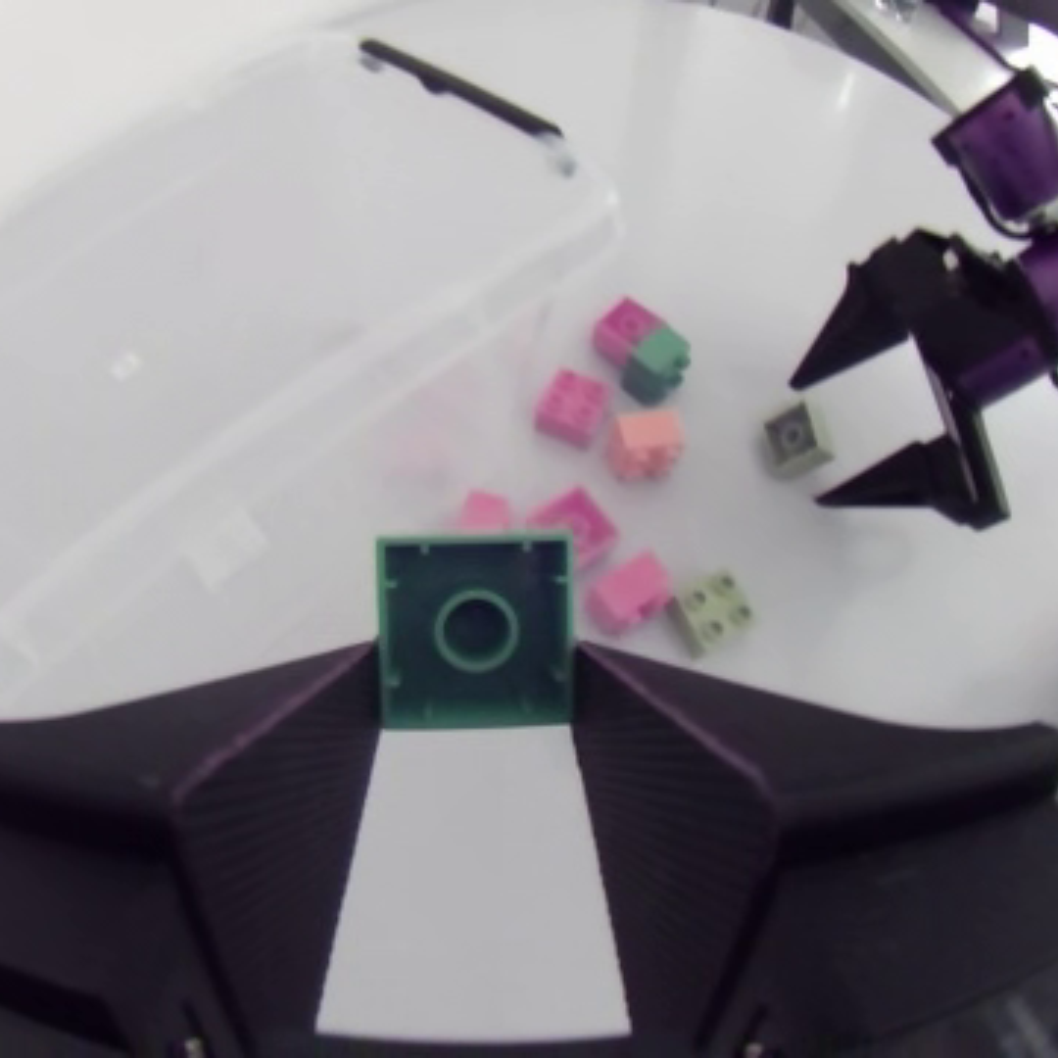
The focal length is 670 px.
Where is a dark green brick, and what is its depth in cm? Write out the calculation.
Location: (477, 624)
Edges: (377, 634), (571, 629)
Size in pixels = sqrt((571 - 377)^2 + (634 - 629)^2) = 194 px
Physical size: about 3.1 cm
Distance = focal length * physical size / size in pixels = 670 * 3.1 / 194 = 10.7 cm
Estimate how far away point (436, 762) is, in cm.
27.5
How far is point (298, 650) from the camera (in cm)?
29.9
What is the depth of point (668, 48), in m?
0.57
